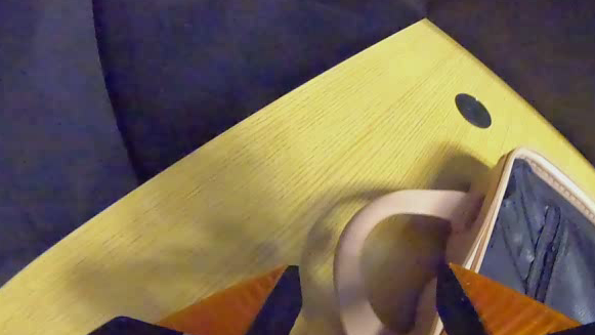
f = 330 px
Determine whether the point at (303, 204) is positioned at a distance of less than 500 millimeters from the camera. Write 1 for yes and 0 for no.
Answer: 1
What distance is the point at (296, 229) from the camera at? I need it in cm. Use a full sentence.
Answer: The point at (296, 229) appears at a camera distance of 22.4 centimeters.
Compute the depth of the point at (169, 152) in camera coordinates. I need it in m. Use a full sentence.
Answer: The range from the camera to the point at (169, 152) is 0.492 meters.
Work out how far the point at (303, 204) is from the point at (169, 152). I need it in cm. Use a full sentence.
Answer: The distance separating the point at (303, 204) and the point at (169, 152) is roughly 33.1 centimeters.
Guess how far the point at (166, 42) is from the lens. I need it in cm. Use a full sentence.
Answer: The z-distance from the camera to the point at (166, 42) is 37.6 centimeters.
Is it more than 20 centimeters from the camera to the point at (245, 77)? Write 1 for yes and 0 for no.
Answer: 1
